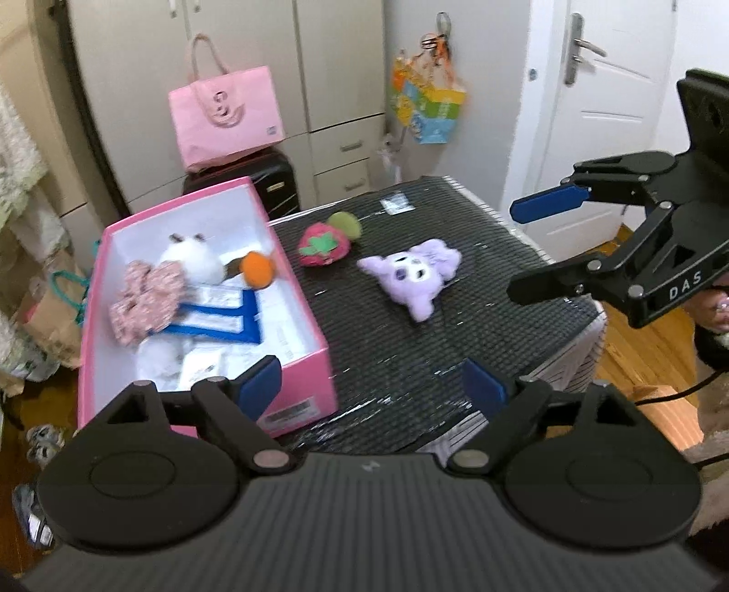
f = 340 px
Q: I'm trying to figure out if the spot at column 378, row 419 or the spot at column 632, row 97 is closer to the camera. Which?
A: the spot at column 378, row 419
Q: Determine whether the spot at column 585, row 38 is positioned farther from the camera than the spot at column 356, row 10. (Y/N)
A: N
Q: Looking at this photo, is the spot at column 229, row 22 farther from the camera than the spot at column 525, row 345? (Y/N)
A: Y
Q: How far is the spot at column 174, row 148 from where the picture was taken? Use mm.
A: 904 mm
